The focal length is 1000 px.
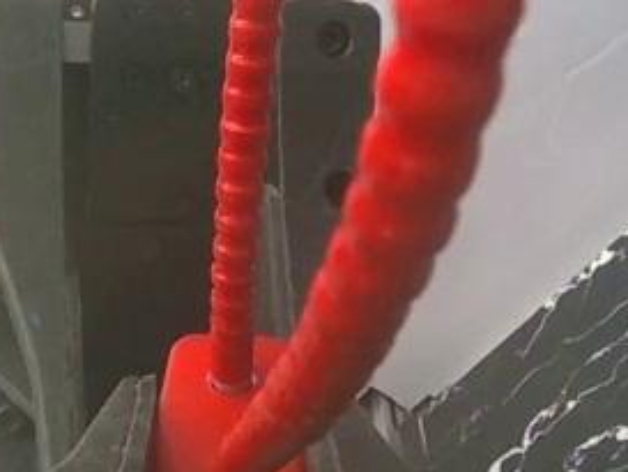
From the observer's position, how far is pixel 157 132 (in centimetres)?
19.6

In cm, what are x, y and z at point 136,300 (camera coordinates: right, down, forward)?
(-3.5, 1.3, 19.2)

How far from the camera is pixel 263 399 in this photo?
0.293ft

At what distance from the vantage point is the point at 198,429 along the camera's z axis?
12.2 centimetres

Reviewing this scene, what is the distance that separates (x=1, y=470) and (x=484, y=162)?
0.58 m

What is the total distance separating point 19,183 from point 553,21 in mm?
575

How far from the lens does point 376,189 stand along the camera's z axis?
0.203 ft

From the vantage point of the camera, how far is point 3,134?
0.19m

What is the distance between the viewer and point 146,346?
191 millimetres

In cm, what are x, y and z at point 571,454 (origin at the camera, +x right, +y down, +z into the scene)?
(15.3, 13.2, 60.5)

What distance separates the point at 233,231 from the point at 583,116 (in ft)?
2.12

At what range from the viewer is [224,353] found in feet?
0.41

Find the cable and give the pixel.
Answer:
(472, 8)

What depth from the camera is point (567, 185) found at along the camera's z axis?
75.8 cm
